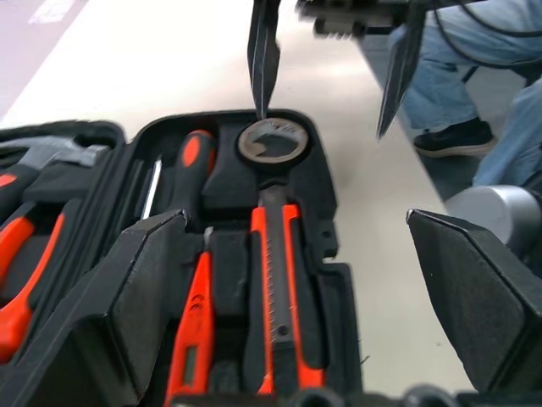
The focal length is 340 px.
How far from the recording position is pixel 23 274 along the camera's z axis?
7.55 inches

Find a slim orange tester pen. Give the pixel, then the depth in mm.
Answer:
(193,331), 164 mm

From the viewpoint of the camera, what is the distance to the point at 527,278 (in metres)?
0.064

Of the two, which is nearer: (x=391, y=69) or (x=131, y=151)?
(x=391, y=69)

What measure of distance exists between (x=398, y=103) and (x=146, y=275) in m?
0.171

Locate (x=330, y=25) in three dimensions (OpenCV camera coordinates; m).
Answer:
(0.038, -0.115, 0.213)

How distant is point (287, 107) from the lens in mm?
319

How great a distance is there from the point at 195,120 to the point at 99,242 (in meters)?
0.124

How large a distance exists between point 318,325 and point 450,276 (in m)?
0.097

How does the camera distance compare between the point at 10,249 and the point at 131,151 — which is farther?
the point at 131,151

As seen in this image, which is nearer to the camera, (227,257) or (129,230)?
(129,230)

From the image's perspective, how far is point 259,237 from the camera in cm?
19.9

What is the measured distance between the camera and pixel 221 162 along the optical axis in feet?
0.782

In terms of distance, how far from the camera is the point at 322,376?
0.150 m

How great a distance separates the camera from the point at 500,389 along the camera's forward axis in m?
0.065

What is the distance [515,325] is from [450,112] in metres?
1.144

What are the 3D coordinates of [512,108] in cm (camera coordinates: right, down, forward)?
(57.4, -22.9, 79.1)

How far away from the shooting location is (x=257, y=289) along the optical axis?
0.181 meters
